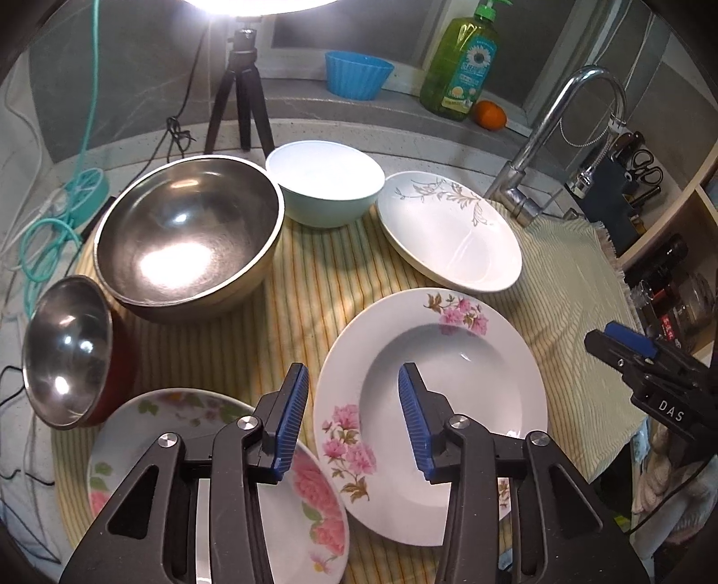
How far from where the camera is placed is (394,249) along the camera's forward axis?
27.7 cm

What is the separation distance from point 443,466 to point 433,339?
161 mm

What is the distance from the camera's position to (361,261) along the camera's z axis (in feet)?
0.848

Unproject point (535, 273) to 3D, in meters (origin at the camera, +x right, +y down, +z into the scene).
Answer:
(0.247, -0.034, 0.320)

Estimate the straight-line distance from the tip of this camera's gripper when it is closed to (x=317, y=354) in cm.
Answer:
8.3

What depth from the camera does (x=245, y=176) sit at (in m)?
0.194

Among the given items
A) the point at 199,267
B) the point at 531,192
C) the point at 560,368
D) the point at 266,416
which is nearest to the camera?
the point at 266,416

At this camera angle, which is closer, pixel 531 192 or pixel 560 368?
pixel 560 368

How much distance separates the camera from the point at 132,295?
0.472 feet

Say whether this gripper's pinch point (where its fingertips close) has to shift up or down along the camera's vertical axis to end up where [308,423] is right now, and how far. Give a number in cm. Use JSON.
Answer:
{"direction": "down", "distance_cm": 5.4}

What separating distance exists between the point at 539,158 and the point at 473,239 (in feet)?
1.350

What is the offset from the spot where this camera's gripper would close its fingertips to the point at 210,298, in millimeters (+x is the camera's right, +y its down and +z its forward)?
(-81, -35, 8)

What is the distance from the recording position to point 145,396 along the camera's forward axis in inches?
5.12

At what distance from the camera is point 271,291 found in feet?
0.735

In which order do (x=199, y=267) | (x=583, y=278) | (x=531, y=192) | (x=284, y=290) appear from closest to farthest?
(x=199, y=267) < (x=284, y=290) < (x=583, y=278) < (x=531, y=192)

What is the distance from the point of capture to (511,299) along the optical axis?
0.931ft

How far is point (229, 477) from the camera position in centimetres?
5.3

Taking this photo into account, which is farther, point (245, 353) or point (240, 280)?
point (245, 353)

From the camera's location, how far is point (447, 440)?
0.075 meters

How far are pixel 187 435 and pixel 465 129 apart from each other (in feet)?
1.893

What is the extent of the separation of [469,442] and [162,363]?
0.213 meters

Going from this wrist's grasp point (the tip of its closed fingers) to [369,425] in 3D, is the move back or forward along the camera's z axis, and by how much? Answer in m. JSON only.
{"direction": "forward", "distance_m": 0.049}

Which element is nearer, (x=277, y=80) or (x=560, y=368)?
(x=560, y=368)

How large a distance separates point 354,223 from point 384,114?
24.1 cm

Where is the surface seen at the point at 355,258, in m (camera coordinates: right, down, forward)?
(0.000, -0.038, 0.259)

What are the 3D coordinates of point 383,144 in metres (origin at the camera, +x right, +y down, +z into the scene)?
(0.047, -0.260, 0.412)

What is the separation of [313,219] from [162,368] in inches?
6.92
